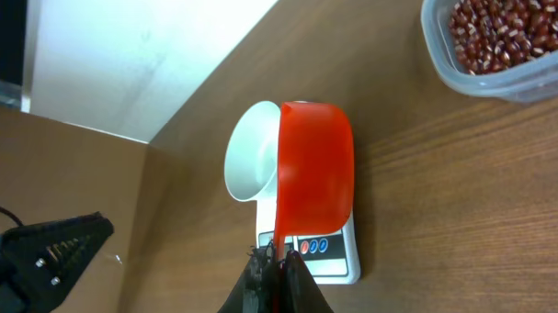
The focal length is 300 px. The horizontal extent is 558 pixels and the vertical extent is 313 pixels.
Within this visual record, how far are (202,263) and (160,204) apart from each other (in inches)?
13.21

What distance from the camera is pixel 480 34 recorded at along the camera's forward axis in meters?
0.208

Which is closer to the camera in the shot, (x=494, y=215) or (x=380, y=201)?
(x=494, y=215)

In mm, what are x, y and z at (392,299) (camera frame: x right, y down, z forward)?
(100, 126, 261)

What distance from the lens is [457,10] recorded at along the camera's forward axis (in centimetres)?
22.4

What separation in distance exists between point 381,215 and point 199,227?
0.406m

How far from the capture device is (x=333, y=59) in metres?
0.410

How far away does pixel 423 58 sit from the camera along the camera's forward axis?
11.82 inches

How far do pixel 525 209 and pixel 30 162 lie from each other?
3.692 feet

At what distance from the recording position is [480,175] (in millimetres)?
233

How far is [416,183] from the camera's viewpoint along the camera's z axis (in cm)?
27.2

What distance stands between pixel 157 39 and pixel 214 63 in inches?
5.43

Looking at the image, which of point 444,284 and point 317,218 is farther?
point 444,284

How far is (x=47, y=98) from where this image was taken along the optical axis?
86.4 centimetres

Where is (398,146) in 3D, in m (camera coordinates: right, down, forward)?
(0.119, -0.010, 0.296)

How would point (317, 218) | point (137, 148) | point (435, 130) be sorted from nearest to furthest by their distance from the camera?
point (317, 218) < point (435, 130) < point (137, 148)

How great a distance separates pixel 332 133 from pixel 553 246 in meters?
0.194

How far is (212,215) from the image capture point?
1.857 ft

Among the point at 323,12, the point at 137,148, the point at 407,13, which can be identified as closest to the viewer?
the point at 407,13

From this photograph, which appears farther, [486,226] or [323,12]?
[323,12]

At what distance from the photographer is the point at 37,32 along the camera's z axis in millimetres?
661

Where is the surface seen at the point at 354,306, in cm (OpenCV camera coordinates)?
(7.3, 14.6, 28.8)

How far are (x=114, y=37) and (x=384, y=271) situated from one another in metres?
0.716
